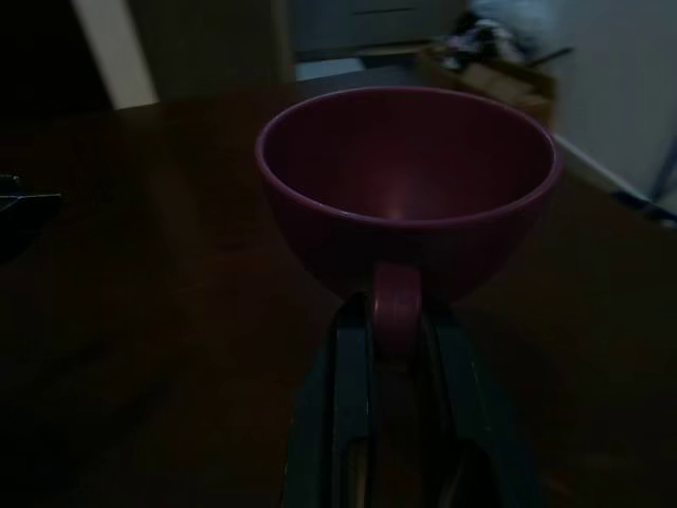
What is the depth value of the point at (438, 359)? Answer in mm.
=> It's roughly 80 mm from the lens.
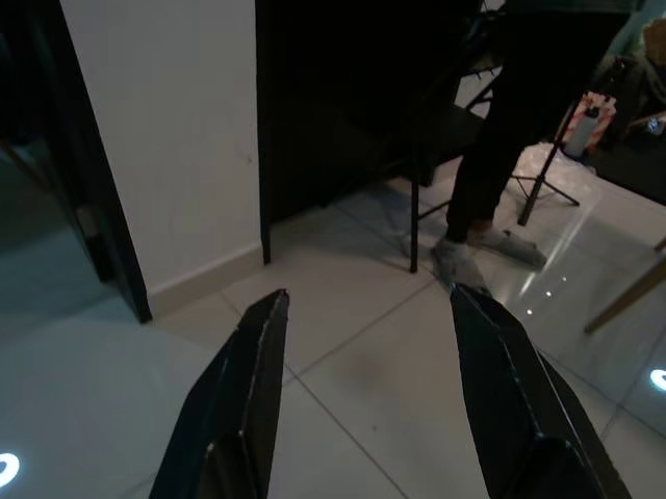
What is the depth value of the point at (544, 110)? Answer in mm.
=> It's roughly 947 mm from the lens.
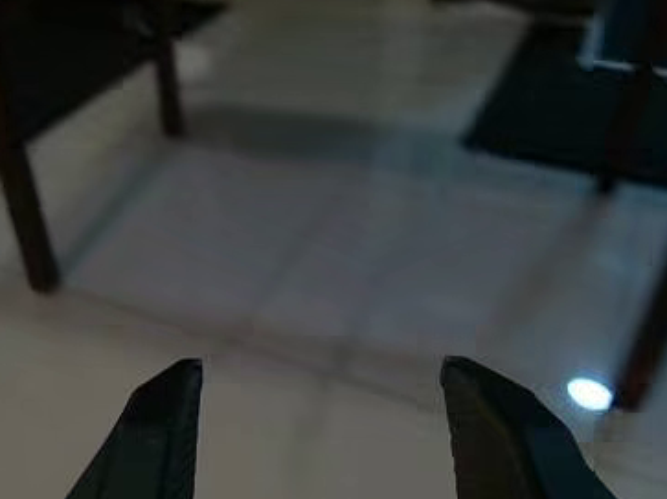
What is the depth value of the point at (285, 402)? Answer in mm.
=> It's roughly 1002 mm from the lens.
